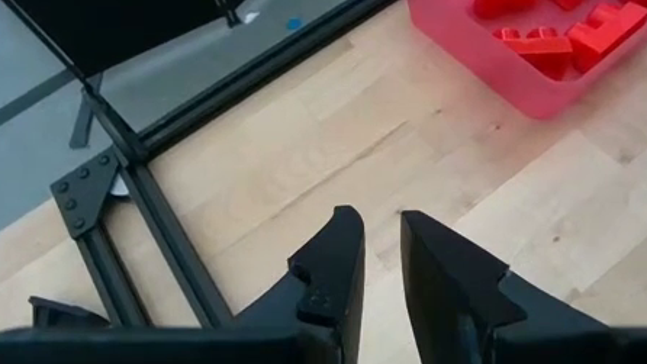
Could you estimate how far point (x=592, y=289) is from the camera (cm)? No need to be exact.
I'd estimate 34 centimeters.

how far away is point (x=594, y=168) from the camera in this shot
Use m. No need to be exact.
The camera is 0.37 meters from point (x=594, y=168).

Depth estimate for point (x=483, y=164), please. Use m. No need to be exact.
The camera is 0.39 meters from point (x=483, y=164).

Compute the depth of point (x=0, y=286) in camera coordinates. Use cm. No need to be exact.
Depth: 42 centimeters.

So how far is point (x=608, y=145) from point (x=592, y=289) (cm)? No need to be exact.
It comes to 12 centimeters.

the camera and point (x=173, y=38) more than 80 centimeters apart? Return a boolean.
true

